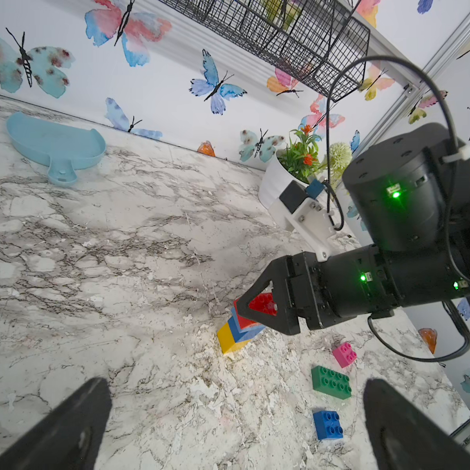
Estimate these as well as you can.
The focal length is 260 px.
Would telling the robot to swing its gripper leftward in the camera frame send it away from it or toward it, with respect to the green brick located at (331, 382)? away from it
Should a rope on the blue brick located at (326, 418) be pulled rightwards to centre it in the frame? no
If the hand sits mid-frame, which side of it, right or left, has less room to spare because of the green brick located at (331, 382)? right
